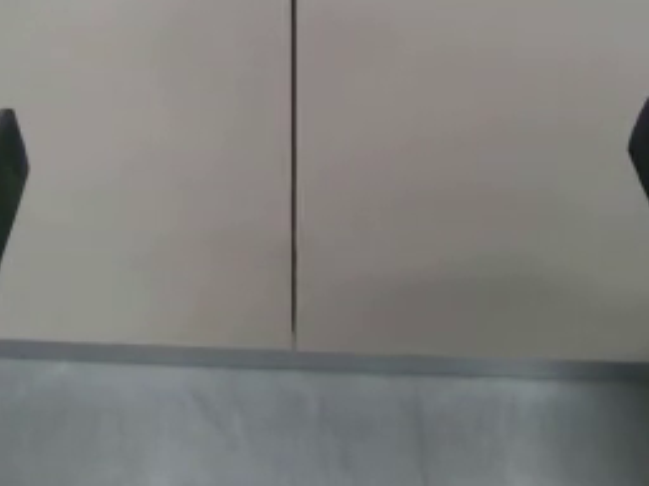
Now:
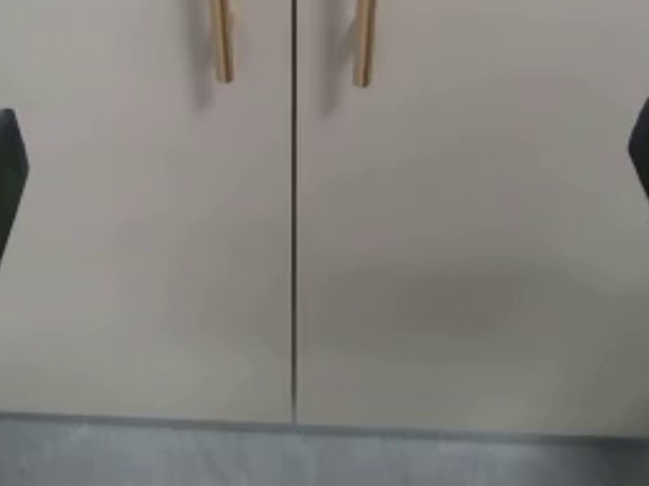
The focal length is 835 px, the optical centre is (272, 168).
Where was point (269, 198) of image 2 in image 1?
[265, 50]
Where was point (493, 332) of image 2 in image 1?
[520, 227]
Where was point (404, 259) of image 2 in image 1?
[421, 131]
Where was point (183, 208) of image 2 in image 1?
[165, 65]
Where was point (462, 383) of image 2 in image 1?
[484, 294]
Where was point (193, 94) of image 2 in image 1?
out of view
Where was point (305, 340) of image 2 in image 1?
[306, 240]
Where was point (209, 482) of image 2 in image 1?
[200, 421]
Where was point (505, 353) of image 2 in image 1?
[534, 254]
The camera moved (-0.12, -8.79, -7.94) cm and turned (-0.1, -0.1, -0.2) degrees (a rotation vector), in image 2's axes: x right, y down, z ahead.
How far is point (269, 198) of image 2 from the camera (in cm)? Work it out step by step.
Match in image 1: (265, 50)
Lens distortion: small
With the camera's turn undone = (265, 50) rotated by (0.1, 0.1, 0.2) degrees = (267, 48)
Shift in y = 48 − 198 = -150 px
Pixels from centre = 48 − 168 = -120 px
Depth = (focal length × move down − pixels from centre × move ahead) ÷ shift = (835 × (-8.79) − (-120) × (-7.94)) ÷ (-150) = (-7339.65 − 952.8) ÷ (-150) = -8292.45 ÷ (-150) = 55.3 cm
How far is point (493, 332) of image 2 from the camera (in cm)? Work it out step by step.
Match in image 1: (520, 227)
Lens distortion: small
With the camera's turn undone = (520, 227) rotated by (0.1, 0.1, 0.2) degrees = (521, 226)
Shift in y = 226 − 332 = -106 px
Pixels from centre = 226 − 168 = 58 px
Depth = (focal length × move down − pixels from centre × move ahead) ÷ shift = (835 × (-8.79) − 58 × (-7.94)) ÷ (-106) = (-7339.65 − (-460.52)) ÷ (-106) = -6879.13 ÷ (-106) = 64.9 cm
